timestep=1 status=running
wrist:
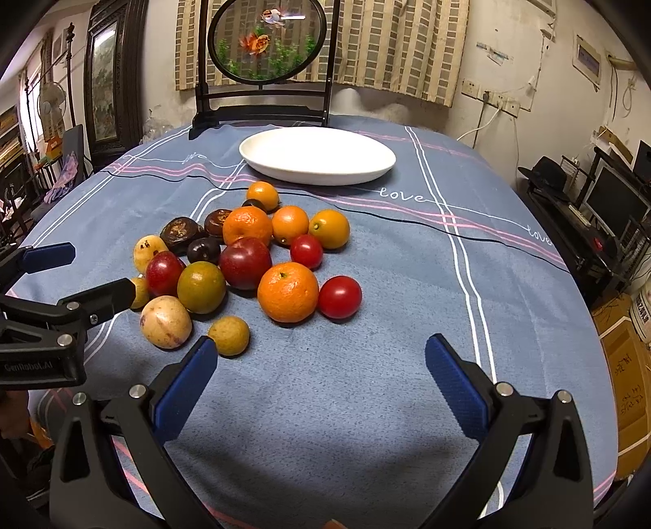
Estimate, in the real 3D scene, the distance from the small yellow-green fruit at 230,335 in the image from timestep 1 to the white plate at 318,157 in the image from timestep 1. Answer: Close to 35.1 centimeters.
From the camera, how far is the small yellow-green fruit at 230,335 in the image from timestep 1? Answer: 14.4 centimeters.
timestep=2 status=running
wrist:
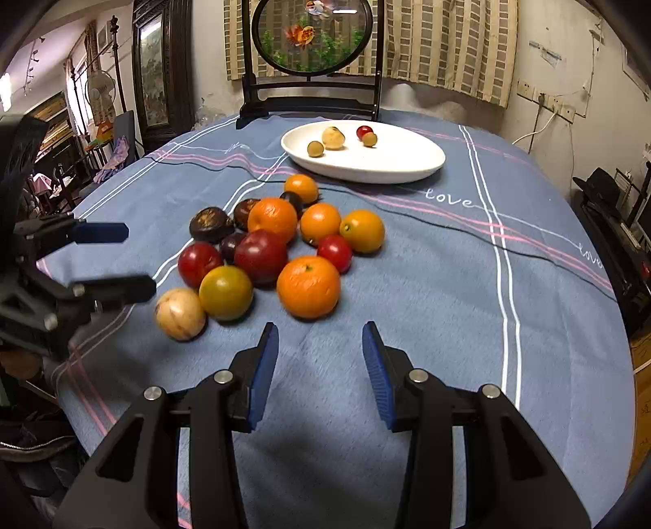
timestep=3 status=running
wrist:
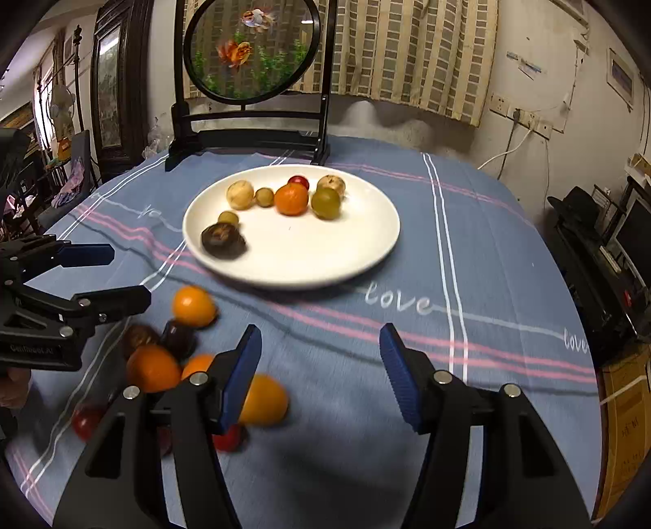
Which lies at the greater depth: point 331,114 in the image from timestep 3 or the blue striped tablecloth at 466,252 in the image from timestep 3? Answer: It's point 331,114 in the image from timestep 3.
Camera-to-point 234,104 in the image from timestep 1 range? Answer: Roughly 110.0 centimeters from the viewpoint.
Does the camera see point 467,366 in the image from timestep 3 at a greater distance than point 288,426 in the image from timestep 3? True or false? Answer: True.
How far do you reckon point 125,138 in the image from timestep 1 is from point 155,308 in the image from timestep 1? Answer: The distance is about 166.3 centimeters.
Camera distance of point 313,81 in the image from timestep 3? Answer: Looks like 74.5 centimeters.
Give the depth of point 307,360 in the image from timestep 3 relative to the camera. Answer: I'd estimate 18.0 centimeters.
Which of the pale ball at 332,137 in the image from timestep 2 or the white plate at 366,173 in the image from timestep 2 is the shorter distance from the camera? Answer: That's the white plate.
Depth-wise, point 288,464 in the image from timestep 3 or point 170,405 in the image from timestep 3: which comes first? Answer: Point 170,405 in the image from timestep 3 is closer to the camera.
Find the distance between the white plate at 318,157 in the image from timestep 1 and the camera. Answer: It's 40.4 centimeters away.
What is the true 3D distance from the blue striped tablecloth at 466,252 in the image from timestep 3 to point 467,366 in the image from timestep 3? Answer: I get 15.9 centimeters.
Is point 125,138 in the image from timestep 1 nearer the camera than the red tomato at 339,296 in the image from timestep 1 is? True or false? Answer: False.
